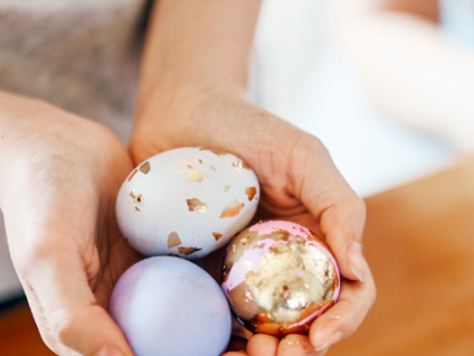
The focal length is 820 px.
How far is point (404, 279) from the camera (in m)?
0.43
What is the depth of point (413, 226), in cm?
46.2
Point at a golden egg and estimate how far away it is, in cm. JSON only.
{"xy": [280, 278], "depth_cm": 30.7}
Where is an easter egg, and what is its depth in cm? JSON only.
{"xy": [186, 202], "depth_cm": 31.9}
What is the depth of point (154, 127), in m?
0.37
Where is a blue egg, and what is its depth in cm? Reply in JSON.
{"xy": [171, 317], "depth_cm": 29.0}
